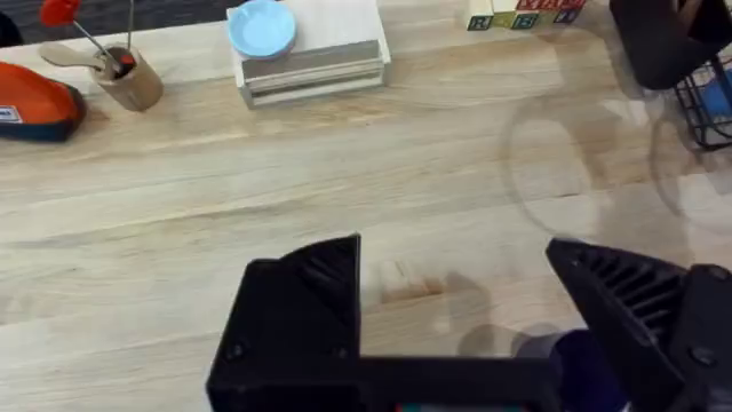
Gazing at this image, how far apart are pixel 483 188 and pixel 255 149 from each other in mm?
286

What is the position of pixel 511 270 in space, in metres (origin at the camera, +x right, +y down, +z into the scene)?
(0.173, 0.070, 0.484)

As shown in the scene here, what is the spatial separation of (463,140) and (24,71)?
50.6cm

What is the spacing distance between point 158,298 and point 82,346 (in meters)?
0.09

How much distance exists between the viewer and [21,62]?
546mm

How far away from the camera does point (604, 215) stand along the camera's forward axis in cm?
50.3

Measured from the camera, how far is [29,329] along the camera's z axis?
457mm

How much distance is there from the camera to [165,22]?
4.532ft

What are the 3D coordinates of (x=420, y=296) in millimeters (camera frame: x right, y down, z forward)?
(66, 99, 474)

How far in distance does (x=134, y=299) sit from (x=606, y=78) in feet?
2.14

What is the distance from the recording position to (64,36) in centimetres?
134.1

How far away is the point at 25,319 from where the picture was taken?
0.46m

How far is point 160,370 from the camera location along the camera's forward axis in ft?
1.47

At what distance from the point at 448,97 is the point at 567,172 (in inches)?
6.92

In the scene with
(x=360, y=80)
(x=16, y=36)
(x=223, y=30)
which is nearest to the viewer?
(x=360, y=80)

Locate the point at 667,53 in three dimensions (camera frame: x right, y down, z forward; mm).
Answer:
(335, -173, 457)

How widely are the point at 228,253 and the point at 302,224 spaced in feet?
0.30

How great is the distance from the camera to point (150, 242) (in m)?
0.49

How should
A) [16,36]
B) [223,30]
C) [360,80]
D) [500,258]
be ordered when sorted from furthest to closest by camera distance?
[16,36] > [223,30] > [360,80] > [500,258]

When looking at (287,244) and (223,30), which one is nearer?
(287,244)

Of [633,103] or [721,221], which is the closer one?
[721,221]

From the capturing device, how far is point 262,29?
491mm

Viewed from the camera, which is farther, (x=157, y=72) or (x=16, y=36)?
(x=16, y=36)
